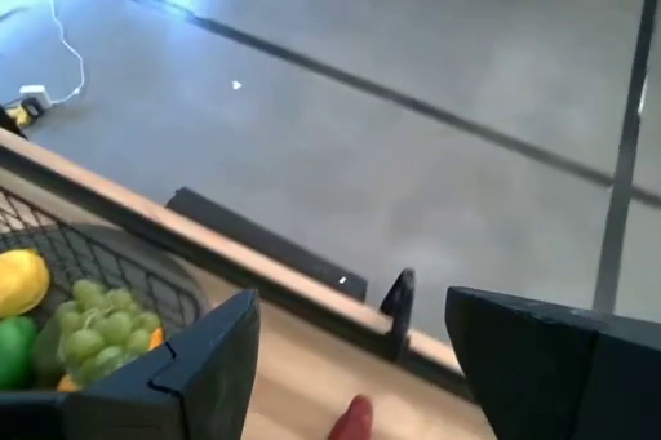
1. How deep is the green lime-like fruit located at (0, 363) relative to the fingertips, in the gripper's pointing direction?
Roughly 0.19 meters.
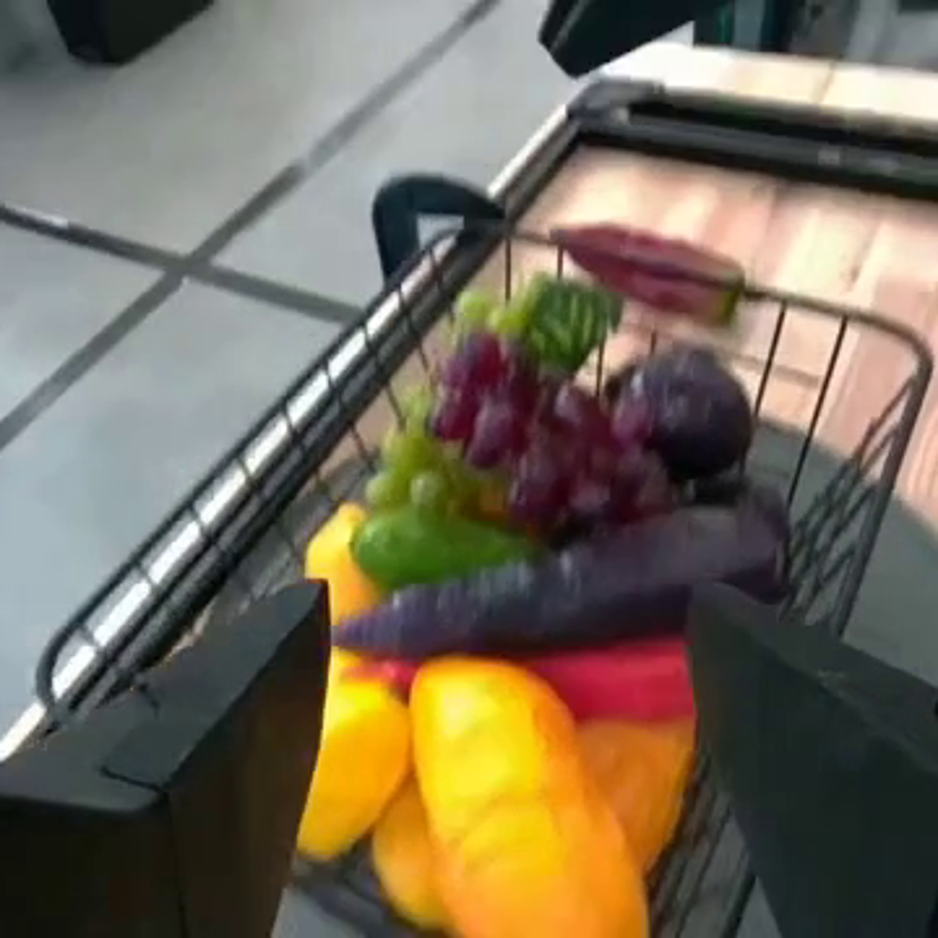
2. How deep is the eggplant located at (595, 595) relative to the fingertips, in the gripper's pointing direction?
Roughly 0.17 meters.
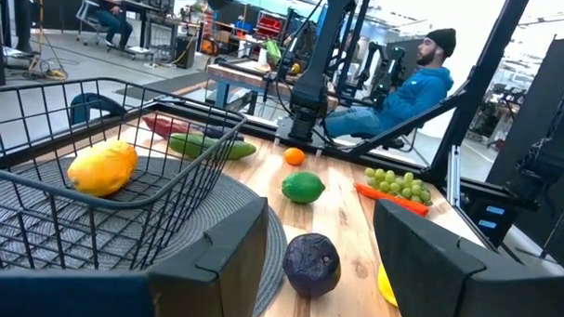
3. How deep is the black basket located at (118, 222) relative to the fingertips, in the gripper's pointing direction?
Roughly 0.20 meters.
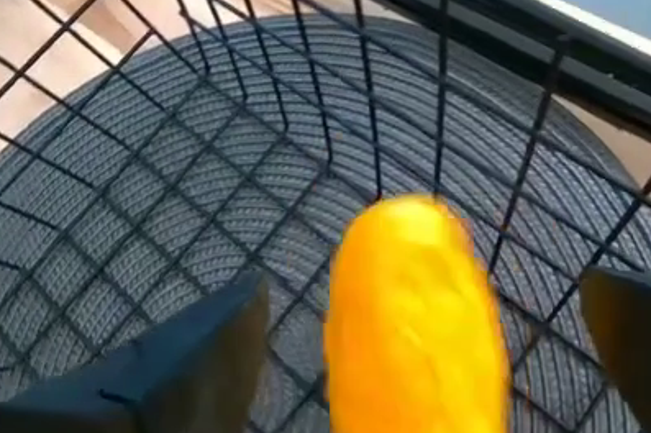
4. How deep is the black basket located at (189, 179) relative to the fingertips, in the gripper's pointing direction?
Roughly 0.15 meters.
